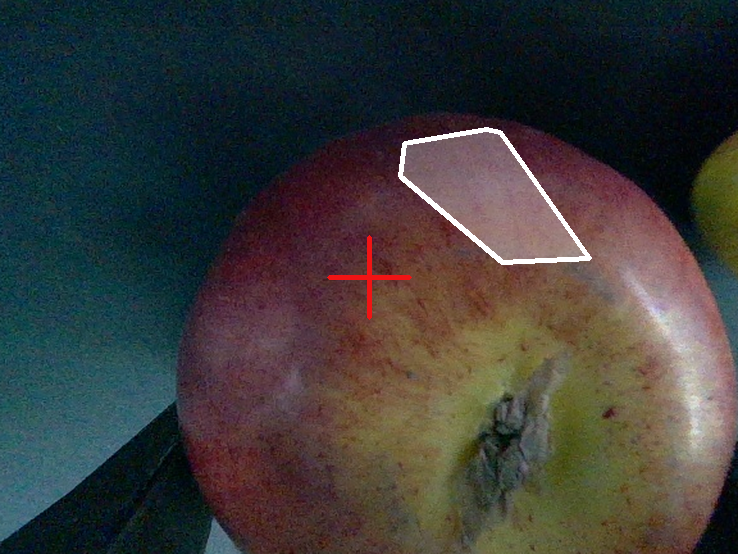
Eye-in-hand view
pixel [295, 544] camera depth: 2.3 inches
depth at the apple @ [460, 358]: 2.2 inches
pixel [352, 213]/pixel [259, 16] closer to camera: Pixel [352, 213]
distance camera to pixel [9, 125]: 4.4 inches
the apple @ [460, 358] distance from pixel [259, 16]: 3.8 inches
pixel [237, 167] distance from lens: 4.6 inches
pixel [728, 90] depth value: 4.9 inches
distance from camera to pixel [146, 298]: 4.7 inches
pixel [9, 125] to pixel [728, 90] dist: 6.7 inches
